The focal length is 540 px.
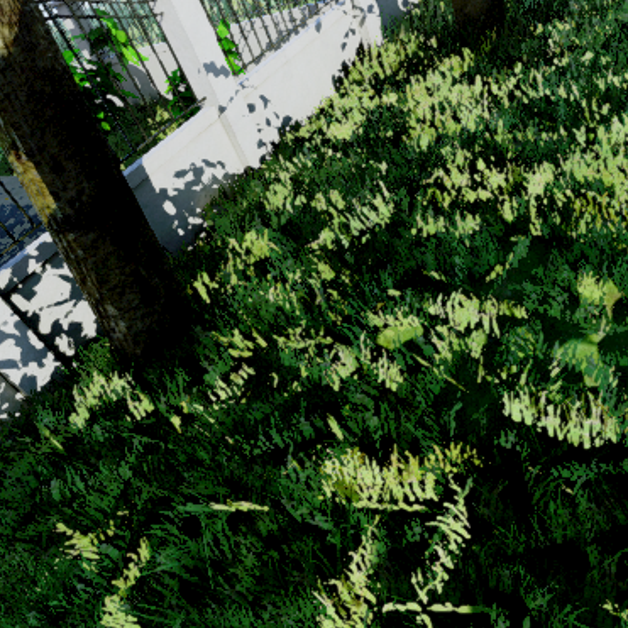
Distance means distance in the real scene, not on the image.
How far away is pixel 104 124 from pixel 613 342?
28.4 feet

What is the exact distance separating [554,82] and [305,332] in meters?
3.57

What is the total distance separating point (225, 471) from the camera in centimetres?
330

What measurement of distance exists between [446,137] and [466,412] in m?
2.96

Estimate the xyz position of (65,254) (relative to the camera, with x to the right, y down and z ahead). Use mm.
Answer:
(-1693, -422, 3712)

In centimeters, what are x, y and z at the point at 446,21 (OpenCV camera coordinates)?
(203, -450, 783)

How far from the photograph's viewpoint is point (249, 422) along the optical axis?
3770mm

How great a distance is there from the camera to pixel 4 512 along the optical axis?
11.4ft

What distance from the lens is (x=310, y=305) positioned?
4039 mm

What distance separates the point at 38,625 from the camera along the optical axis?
9.97ft

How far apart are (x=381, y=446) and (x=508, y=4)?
259 inches

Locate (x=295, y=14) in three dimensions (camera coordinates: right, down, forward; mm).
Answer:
(-297, -4829, 8248)

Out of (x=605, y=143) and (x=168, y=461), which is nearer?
(x=168, y=461)

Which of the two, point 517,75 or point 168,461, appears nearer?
point 168,461

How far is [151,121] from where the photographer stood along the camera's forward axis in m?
10.8

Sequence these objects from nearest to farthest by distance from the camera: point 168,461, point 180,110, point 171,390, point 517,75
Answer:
point 168,461
point 171,390
point 517,75
point 180,110

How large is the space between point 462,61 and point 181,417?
5.11m

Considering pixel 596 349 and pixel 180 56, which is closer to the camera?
pixel 596 349

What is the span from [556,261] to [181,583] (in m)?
2.99

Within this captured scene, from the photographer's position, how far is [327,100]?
706 cm

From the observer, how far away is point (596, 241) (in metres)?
3.43

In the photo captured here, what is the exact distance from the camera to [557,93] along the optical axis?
196 inches

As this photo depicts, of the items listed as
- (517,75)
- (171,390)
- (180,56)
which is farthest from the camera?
(180,56)
